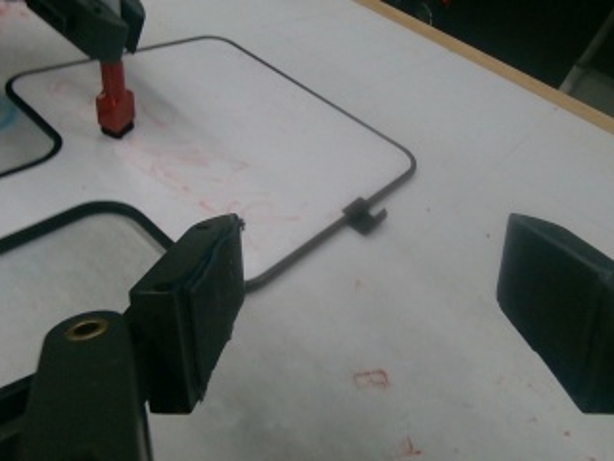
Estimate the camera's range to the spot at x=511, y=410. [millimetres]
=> 161mm.
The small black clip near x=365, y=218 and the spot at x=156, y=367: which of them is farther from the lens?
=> The small black clip near x=365, y=218.
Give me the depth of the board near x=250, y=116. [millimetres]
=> 268mm.
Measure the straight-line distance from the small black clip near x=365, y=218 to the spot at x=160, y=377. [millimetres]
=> 161mm.
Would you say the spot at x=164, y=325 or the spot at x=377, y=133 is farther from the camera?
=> The spot at x=377, y=133.
